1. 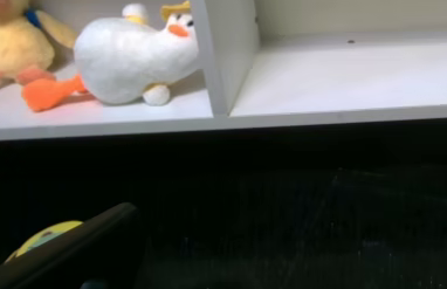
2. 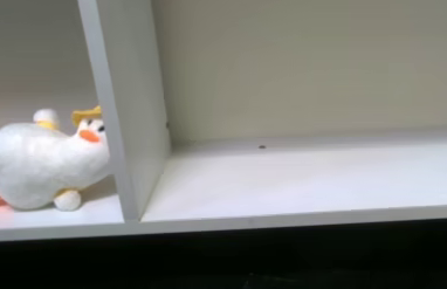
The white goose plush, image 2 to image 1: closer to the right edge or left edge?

Right edge.

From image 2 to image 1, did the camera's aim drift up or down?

Down.

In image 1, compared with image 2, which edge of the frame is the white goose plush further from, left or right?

Left.

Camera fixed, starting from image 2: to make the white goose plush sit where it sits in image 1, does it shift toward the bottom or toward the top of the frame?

Toward the top.

